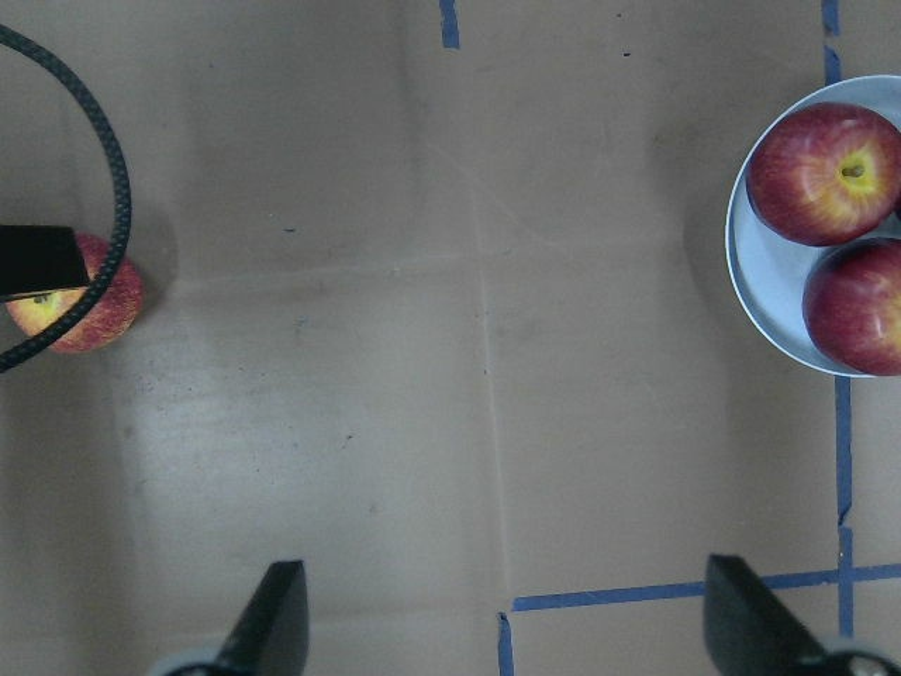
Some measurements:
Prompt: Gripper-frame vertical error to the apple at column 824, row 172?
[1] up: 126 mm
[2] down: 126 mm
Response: [1]

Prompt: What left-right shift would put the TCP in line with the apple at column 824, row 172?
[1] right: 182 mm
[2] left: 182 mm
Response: [1]

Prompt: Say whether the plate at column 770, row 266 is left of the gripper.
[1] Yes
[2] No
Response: [2]

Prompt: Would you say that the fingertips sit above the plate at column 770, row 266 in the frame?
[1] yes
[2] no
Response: [2]

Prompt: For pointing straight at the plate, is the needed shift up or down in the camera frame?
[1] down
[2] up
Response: [2]

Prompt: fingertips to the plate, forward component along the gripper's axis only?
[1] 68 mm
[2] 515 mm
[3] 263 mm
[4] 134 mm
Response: [3]

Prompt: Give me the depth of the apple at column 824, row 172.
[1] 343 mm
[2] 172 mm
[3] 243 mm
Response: [1]

